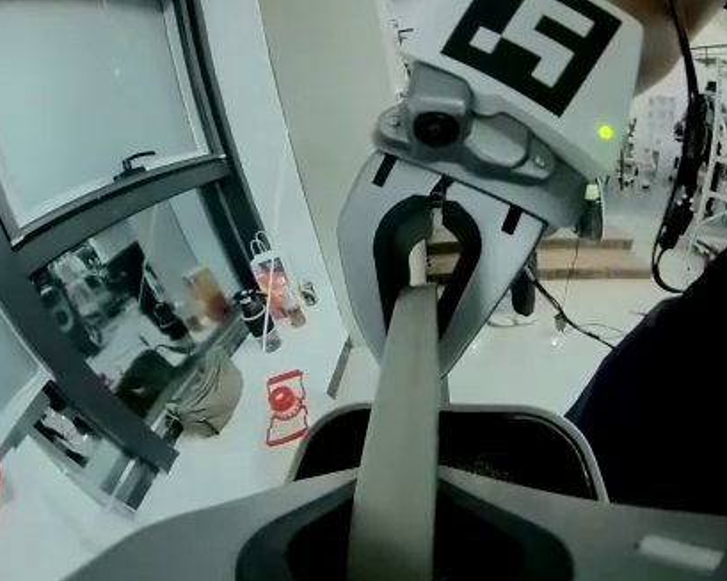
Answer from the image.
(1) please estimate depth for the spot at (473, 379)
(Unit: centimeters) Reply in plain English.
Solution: In camera coordinates, the spot at (473, 379) has a depth of 110.7 cm.
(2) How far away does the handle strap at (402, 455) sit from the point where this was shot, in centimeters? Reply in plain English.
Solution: From the lens, the handle strap at (402, 455) is about 7.4 cm away.
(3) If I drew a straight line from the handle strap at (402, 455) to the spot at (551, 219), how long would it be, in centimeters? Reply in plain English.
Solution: The spot at (551, 219) lies at a distance from the handle strap at (402, 455) of about 11.7 cm.
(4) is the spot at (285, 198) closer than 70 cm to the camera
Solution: No.
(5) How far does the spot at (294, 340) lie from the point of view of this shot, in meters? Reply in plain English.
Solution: The spot at (294, 340) sits 1.041 m from the camera.
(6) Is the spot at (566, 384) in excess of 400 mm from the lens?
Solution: Yes.
